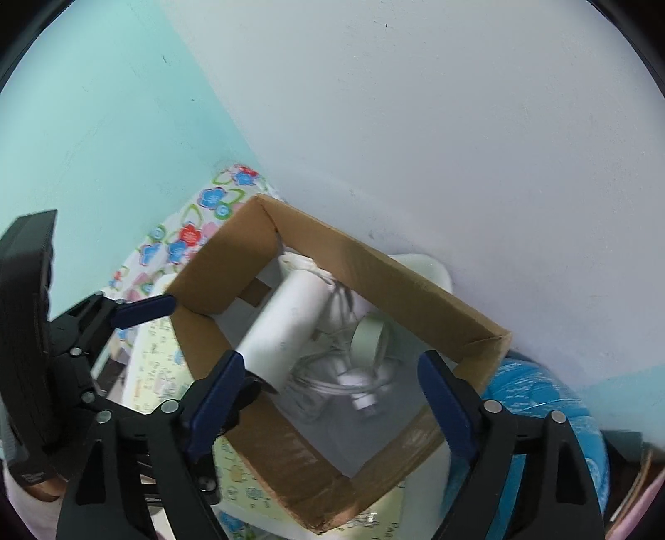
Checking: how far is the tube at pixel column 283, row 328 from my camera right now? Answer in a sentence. The camera sees the tube at pixel column 283, row 328 at a depth of 0.194 meters.
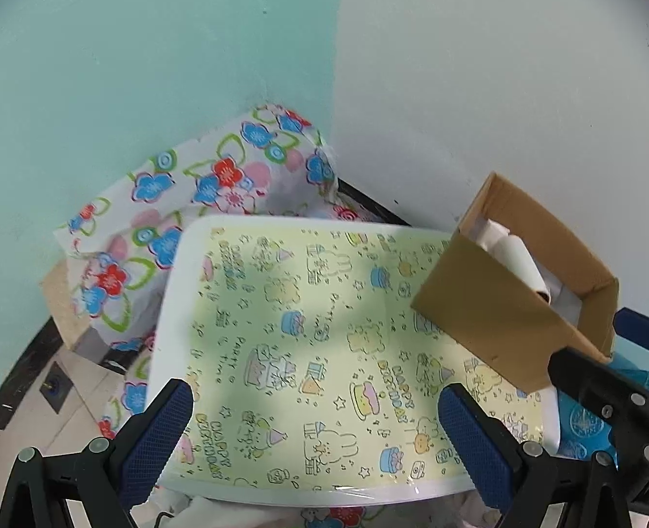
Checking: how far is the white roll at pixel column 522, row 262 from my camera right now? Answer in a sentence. The camera sees the white roll at pixel column 522, row 262 at a depth of 0.279 meters.
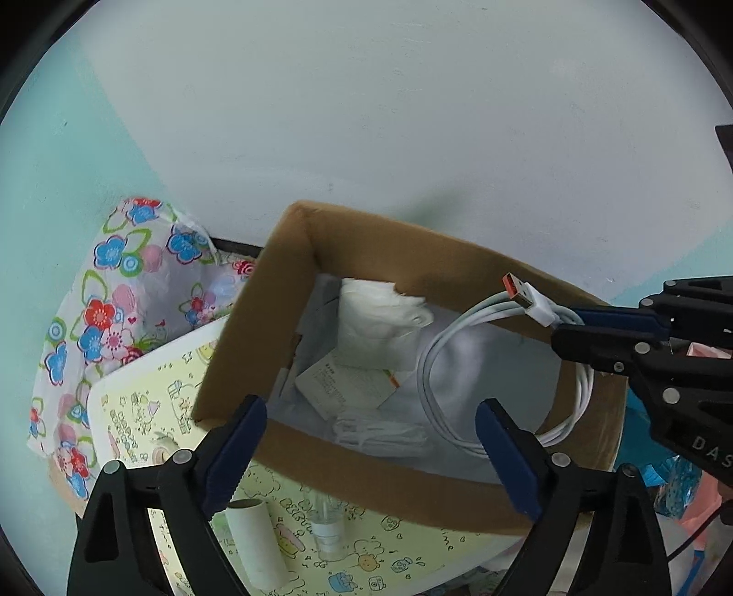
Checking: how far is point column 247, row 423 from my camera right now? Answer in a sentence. The camera sees point column 247, row 423 at a depth of 0.089 meters.
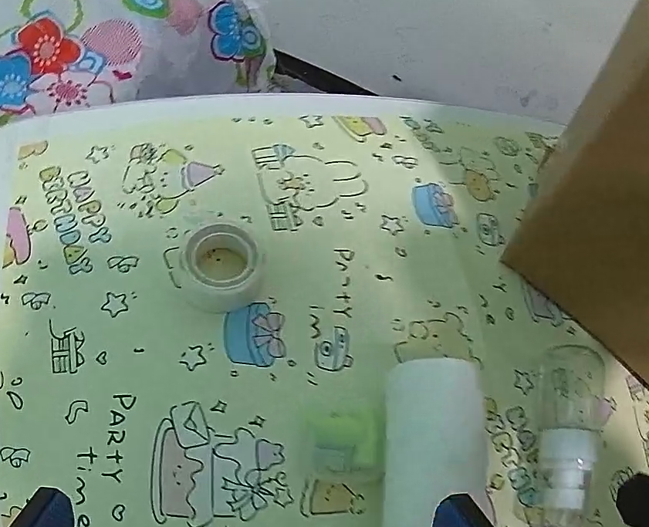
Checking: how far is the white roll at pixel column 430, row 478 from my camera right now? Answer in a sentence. The camera sees the white roll at pixel column 430, row 478 at a depth of 0.175 meters.
